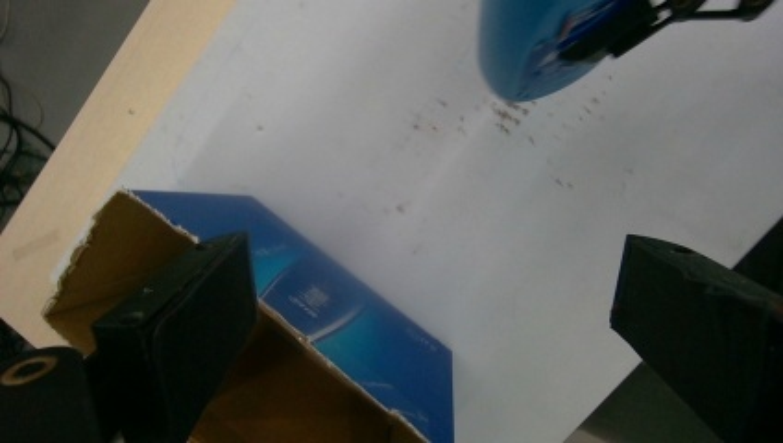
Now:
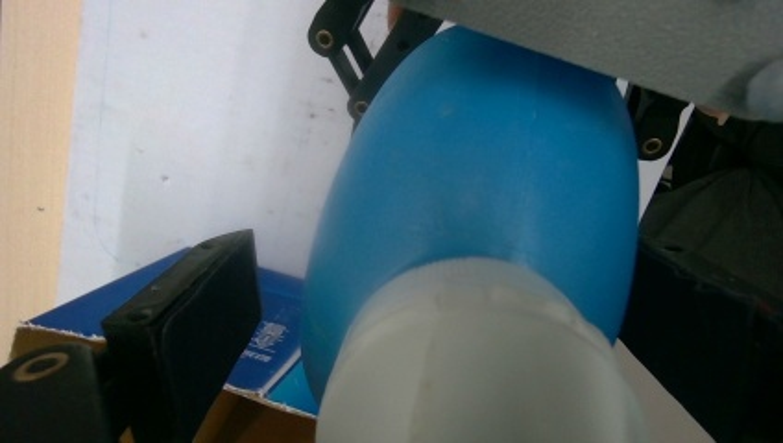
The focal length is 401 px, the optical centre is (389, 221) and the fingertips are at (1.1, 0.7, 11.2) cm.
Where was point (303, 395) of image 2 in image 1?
[344, 359]
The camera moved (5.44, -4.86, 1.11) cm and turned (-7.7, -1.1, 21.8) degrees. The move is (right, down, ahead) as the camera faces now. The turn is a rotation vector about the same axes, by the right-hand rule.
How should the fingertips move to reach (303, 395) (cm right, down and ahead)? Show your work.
Match in image 1: (344, 359)
Lens distortion: small
With the camera's turn undone = (344, 359) rotated by (7.7, 1.1, -21.8) degrees = (396, 307)
Disparity in x = 396 − 303 = 93 px
Pixels from centre = 396 − 389 = 7 px
Depth = (focal length × move right − pixels from centre × move ahead) / disparity = (401 × 5.44 − 7 × 1.11) / 93 = (2181.44 − 7.77) / 93 = 2173.67 / 93 = 23.4 cm
Right of the camera = (x − centre x) × depth / focal length = (303 − 389) × 23.4 / 401 = -5.0 cm
Down from the camera = (y − centre y) × depth / focal length = (395 − 221) × 23.4 / 401 = 10.2 cm
Offset = (right, down, depth) − fingertips = (-5.0, 10.2, 23.4) − (1.1, 0.7, 11.2) = (-6.1, 9.5, 12.2) cm
Between the fingers? no
